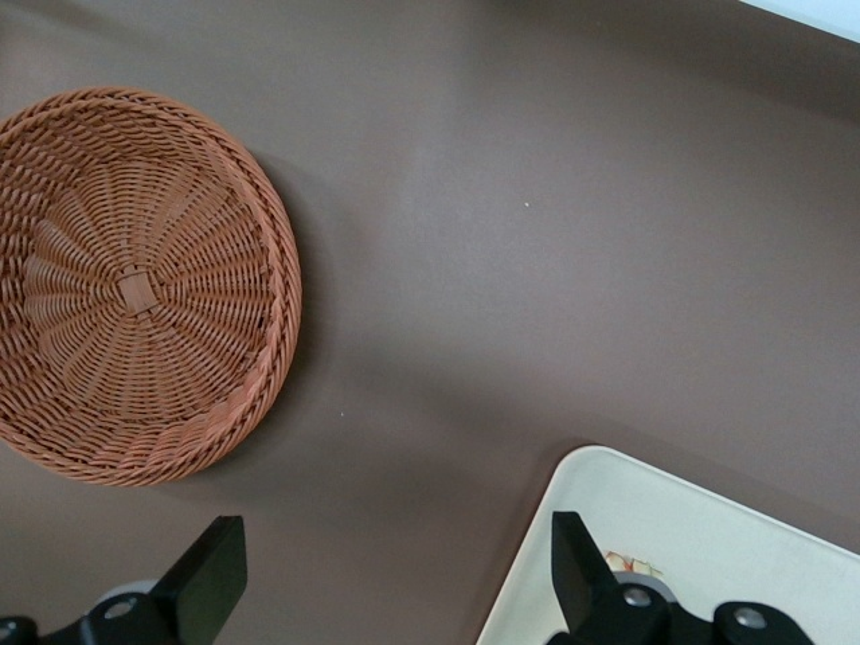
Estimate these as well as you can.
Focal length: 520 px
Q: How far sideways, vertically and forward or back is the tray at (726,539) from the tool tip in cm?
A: 24.0 right / 14.7 down / 21.5 forward
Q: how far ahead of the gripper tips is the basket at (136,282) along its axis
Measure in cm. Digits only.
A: 28.0
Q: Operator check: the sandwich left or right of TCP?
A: right
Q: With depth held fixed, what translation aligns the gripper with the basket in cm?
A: 23.4 left / 4.6 up
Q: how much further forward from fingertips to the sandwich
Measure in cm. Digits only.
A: 21.9
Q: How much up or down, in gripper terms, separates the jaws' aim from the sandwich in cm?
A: 16.8 down
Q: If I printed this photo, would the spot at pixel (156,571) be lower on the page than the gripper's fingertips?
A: yes
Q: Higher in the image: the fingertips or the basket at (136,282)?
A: the basket at (136,282)
